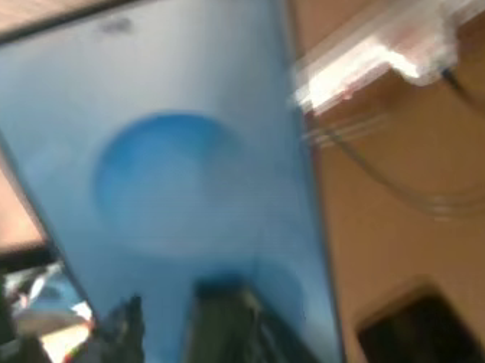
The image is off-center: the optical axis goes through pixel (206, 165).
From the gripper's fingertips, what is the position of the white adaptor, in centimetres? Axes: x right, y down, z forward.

(16.5, -14.4, 30.4)

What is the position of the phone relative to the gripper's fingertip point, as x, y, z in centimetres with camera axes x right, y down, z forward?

(-1.5, -2.6, 0.4)

